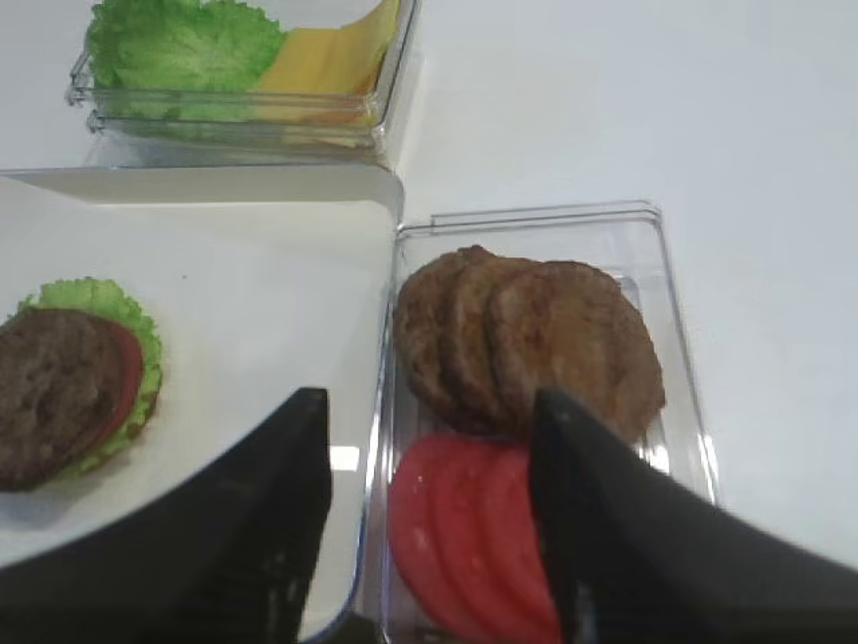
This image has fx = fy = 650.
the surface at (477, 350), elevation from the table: 5.4 cm
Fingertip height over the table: 19.7 cm
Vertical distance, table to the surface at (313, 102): 6.1 cm
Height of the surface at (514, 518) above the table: 3.9 cm
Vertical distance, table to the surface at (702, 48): 0.0 cm
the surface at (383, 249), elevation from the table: 0.0 cm
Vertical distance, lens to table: 31.5 cm
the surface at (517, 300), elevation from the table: 6.1 cm
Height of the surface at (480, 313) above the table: 5.5 cm
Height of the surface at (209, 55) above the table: 3.4 cm
